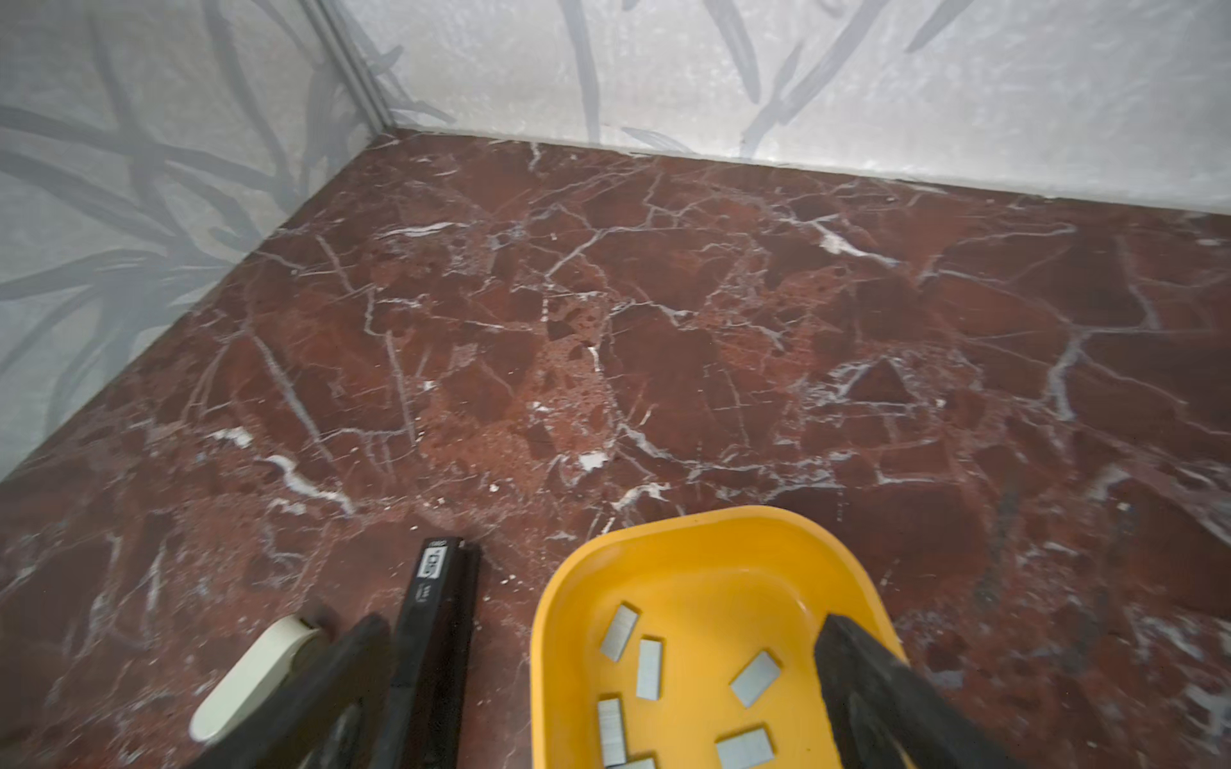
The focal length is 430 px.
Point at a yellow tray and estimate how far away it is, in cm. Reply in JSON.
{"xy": [733, 580], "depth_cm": 26.7}
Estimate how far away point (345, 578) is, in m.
0.315
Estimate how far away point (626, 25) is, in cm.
47.3
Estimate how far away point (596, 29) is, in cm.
48.8
